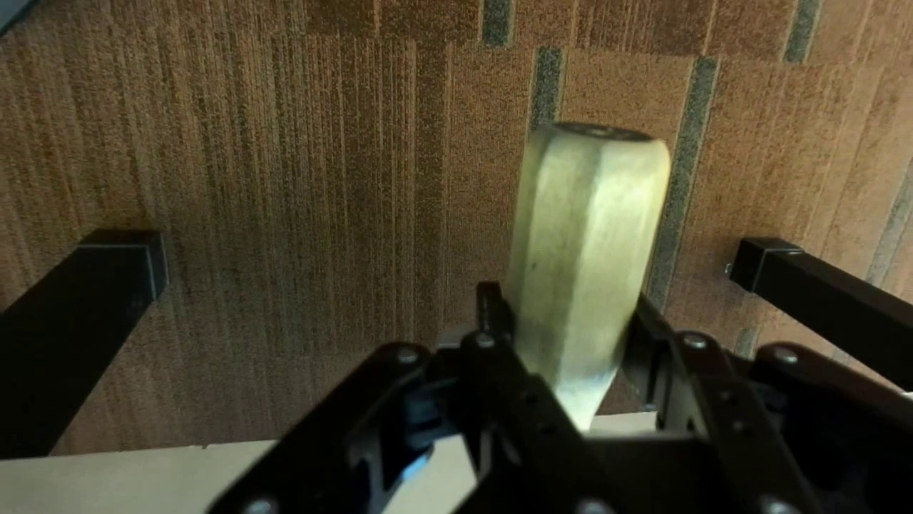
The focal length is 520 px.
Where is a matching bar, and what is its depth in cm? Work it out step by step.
Pixel: (827, 299)
Opposite edges: (816, 333), (852, 275)
Size in pixels = √((852 - 816)² + (333 - 275)²) = 68 px
Physical size ≈ 13.4 cm
Depth = focal length × physical size / size in pixels = 520 × 13.4 / 68 = 102.5 cm
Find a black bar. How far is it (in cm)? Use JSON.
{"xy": [77, 315], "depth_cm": 68.1}
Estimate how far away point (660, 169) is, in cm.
12.3
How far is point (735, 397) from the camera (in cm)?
10.0
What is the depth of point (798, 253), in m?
1.148
